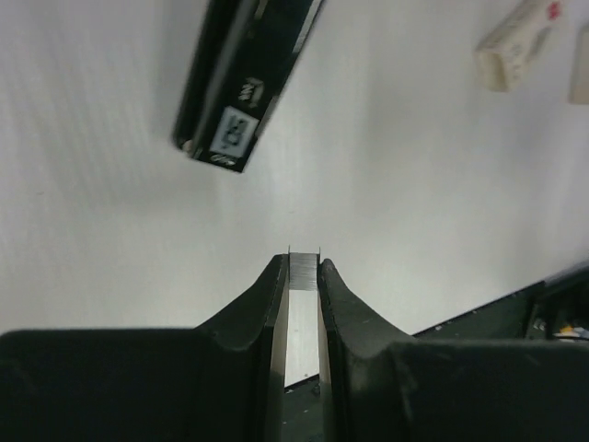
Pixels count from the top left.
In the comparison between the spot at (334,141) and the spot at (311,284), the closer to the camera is the spot at (311,284).
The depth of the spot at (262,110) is 5.5 in.
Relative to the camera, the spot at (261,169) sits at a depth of 7.6 in.
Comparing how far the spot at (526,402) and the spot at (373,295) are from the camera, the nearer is the spot at (526,402).
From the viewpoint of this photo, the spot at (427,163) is 9.6 in away.
